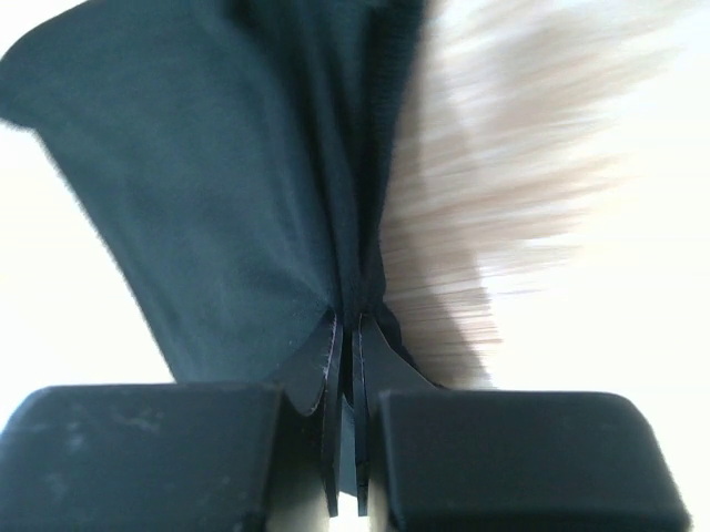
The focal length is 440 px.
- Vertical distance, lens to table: 12.6 centimetres.
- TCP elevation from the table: 3.0 centimetres.
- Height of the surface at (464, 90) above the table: 0.0 centimetres.
